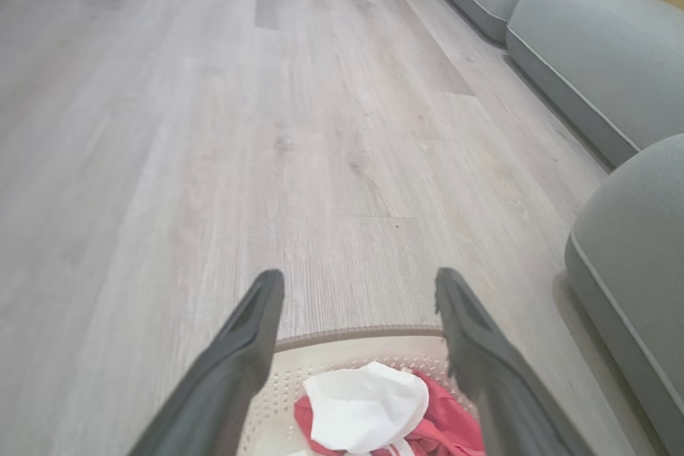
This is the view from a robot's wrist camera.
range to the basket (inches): 16.3
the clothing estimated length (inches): 5.0
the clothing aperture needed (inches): 3.3
